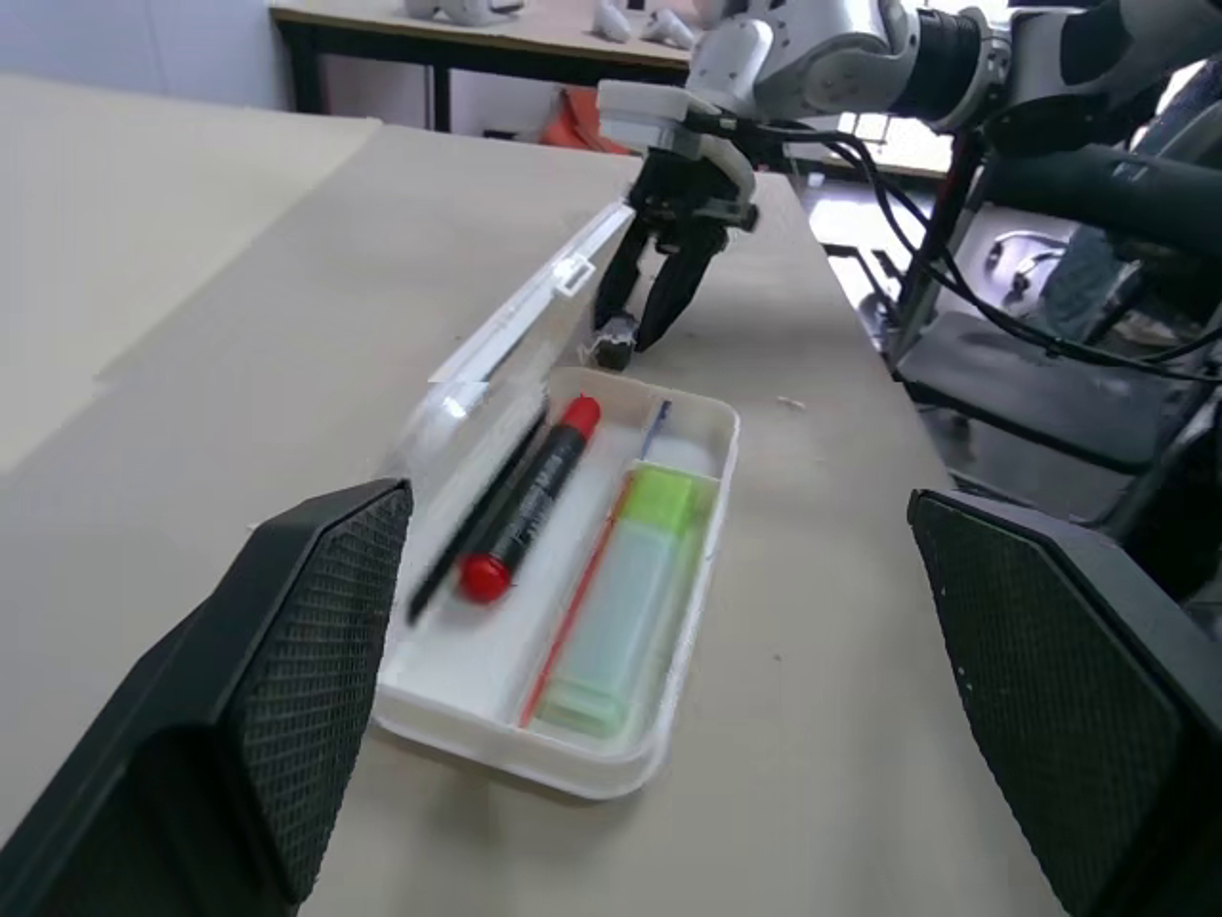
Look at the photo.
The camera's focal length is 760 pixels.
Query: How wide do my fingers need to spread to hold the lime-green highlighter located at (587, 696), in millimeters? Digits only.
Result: 24
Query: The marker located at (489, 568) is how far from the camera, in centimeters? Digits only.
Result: 24.1
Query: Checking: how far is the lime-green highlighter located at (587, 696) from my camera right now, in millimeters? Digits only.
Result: 212
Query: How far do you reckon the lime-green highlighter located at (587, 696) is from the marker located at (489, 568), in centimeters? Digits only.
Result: 5.4
